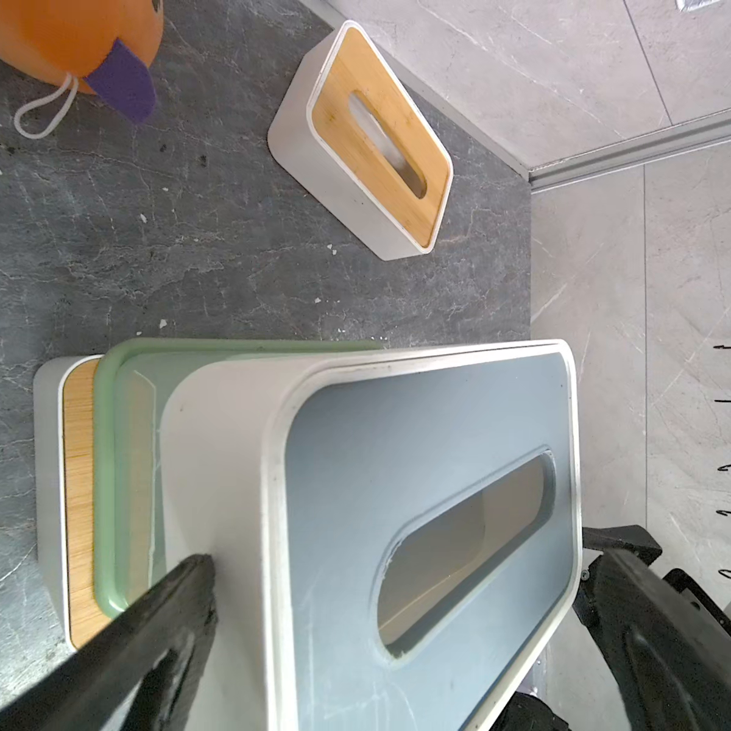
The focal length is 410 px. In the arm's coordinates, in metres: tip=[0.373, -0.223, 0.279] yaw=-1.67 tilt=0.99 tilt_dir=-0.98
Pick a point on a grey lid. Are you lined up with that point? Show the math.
Grey lid: at (427, 507)
Where the gripper would land if lowered straight down: (362, 562)
Offset right in the image ≈ 0.026 m
Offset up in the image ≈ 0.008 m
Image right, in the arm's axes = (cos(yaw), sin(yaw)) = (cos(-1.67), sin(-1.67)) = (-0.099, -0.995)
Image up, in the arm's axes = (-sin(yaw), cos(yaw)) = (0.995, -0.099)
Move = offset right · image right + offset up · image up = 0.026 · (-0.099, -0.995) + 0.008 · (0.995, -0.099) = (0.005, -0.027) m
Goal = tip + move = (0.373, -0.223) + (0.005, -0.027) = (0.378, -0.250) m
Length of the move = √(0.005² + (-0.027)²) = 0.027 m
Lined up (within 0.02 m)? 0.027 ≥ 0.02, so no
